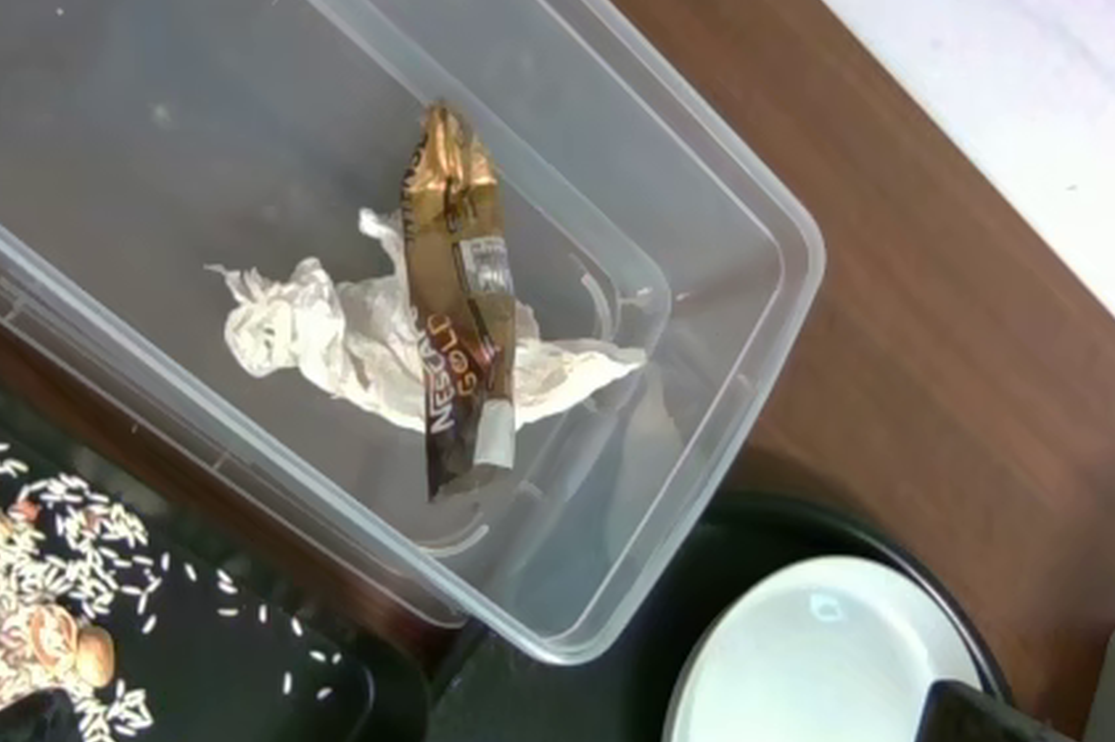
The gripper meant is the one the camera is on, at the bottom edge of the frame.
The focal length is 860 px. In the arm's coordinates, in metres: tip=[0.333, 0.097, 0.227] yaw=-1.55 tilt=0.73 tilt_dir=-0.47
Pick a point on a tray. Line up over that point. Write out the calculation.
Tray: at (278, 690)
Going straight down, the gripper lands at: (250, 625)
Error right in the image ≈ 0.012 m
Error up in the image ≈ -0.023 m
Image right, in the arm's axes = (cos(yaw), sin(yaw)) = (cos(-1.55), sin(-1.55)) = (0.021, -1.000)
Image up, in the arm's axes = (-sin(yaw), cos(yaw)) = (1.000, 0.021)
Move = error right × image right + error up × image up = 0.012 × (0.021, -1.000) + (-0.023) × (1.000, 0.021) = (-0.023, -0.012) m
Target = tip + move = (0.333, 0.097) + (-0.023, -0.012) = (0.310, 0.085) m
Distance to move = √((-0.023)² + (-0.012)²) = 0.026 m
Lined up to begin with (within 0.02 m)? 0.026 ≥ 0.02, so no
